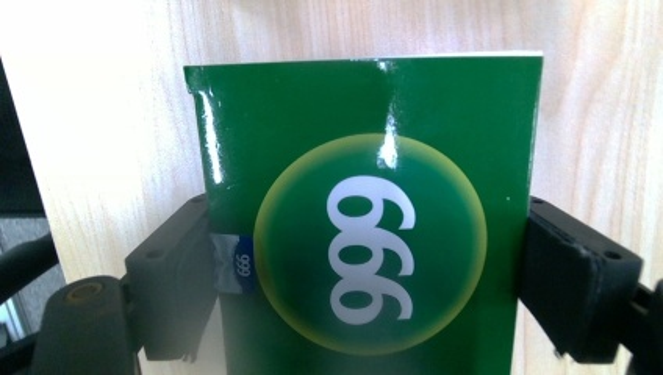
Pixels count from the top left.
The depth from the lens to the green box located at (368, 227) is 8 cm.
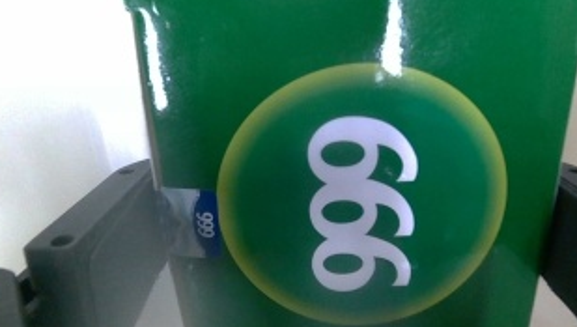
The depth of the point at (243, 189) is 7 cm.
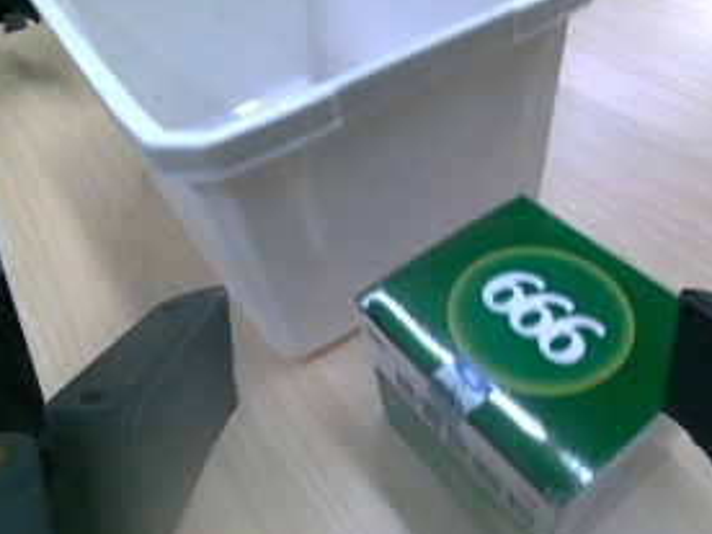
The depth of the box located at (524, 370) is 15 cm.
